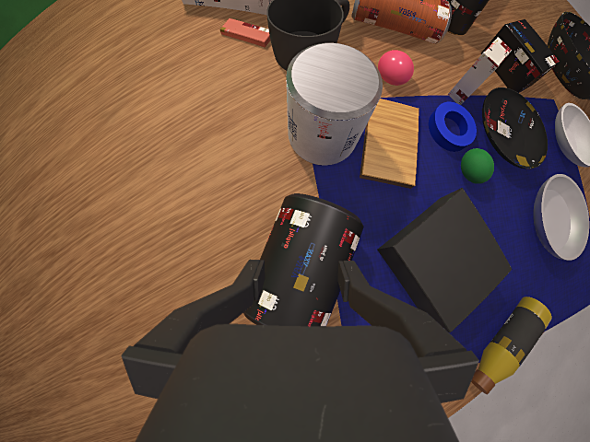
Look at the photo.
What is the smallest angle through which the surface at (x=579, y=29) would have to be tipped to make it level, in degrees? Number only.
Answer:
81
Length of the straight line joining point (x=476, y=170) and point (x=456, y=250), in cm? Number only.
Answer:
10
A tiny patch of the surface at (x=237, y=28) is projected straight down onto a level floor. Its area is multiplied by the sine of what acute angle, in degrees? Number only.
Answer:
89
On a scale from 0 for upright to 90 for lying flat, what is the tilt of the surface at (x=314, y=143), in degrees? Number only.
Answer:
0
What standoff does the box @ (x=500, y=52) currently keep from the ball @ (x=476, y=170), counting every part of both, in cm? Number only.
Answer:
7
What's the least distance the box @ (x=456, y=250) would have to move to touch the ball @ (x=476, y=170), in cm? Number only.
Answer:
4
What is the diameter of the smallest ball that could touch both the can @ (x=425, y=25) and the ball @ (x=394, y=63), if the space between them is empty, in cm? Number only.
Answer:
5
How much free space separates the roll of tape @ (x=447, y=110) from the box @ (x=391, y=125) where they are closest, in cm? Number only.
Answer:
2
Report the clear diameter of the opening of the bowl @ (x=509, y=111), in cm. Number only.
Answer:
11
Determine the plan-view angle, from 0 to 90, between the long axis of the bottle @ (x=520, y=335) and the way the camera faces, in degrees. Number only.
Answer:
44
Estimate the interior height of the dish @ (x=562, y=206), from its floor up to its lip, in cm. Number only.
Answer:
3
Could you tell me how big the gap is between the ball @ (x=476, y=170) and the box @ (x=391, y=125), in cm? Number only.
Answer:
5
